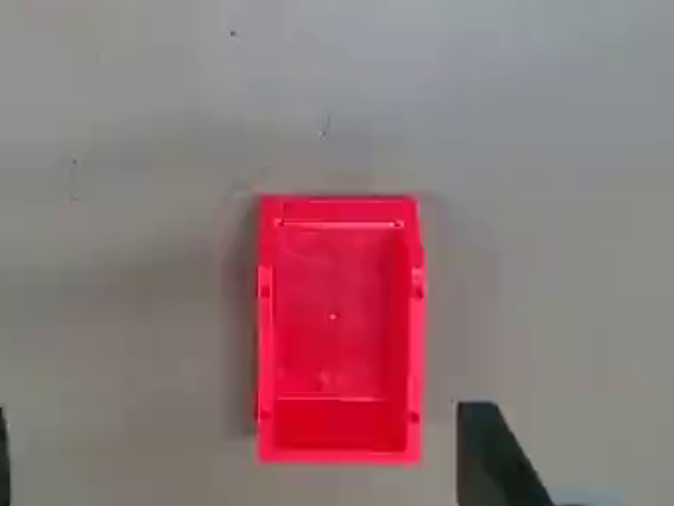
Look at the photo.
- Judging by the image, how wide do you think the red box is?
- 11.3 centimeters
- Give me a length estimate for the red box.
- 18.8 centimeters
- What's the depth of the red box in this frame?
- 58.0 centimeters
